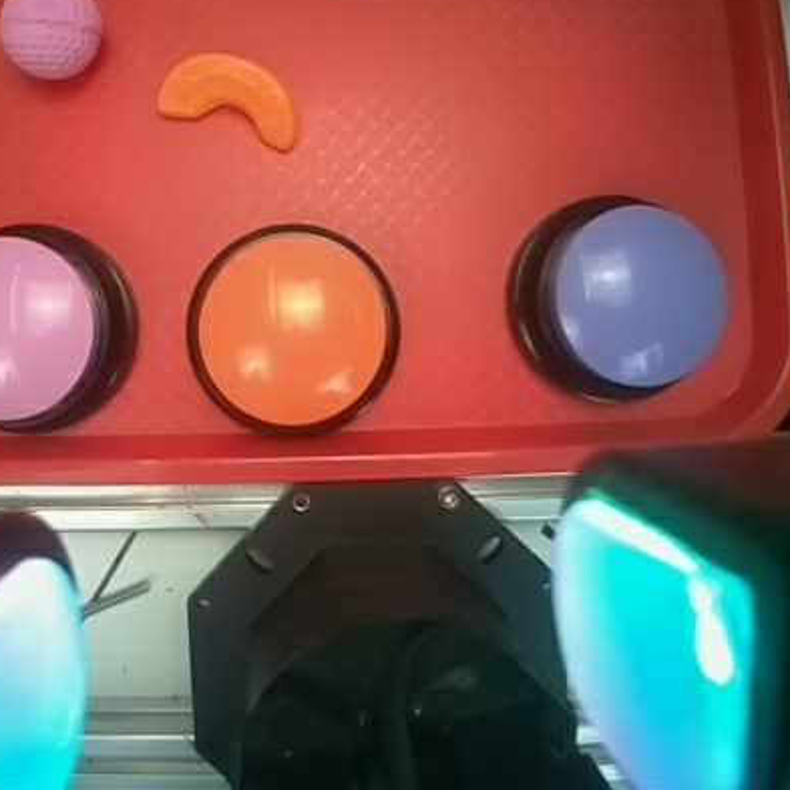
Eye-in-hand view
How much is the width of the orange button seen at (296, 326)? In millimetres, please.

Just about 79 millimetres.

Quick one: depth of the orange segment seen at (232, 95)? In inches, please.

10.7 inches from the camera.

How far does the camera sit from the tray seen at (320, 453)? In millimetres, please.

The tray seen at (320, 453) sits about 269 millimetres away.

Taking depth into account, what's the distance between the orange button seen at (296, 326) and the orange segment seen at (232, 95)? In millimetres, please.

It comes to 102 millimetres.

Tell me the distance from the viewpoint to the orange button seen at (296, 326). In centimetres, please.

Its depth is about 24.5 centimetres.

